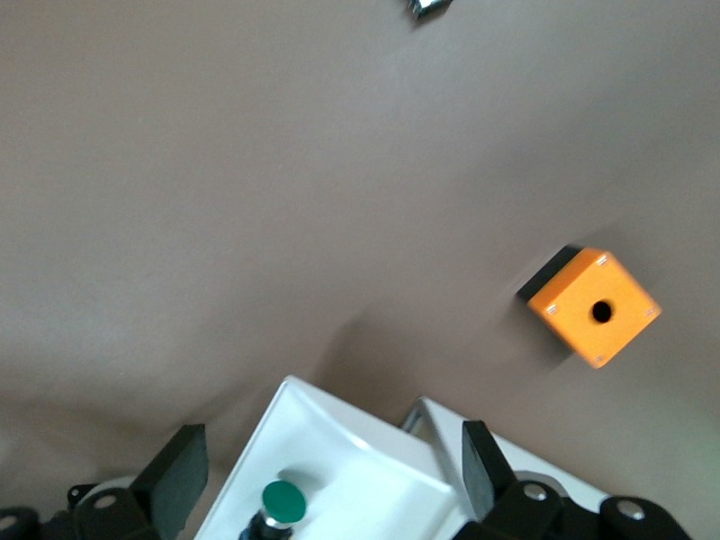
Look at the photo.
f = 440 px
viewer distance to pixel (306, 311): 417 millimetres
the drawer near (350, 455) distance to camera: 359 millimetres
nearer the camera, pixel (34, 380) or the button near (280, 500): the button near (280, 500)
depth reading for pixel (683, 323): 441 millimetres
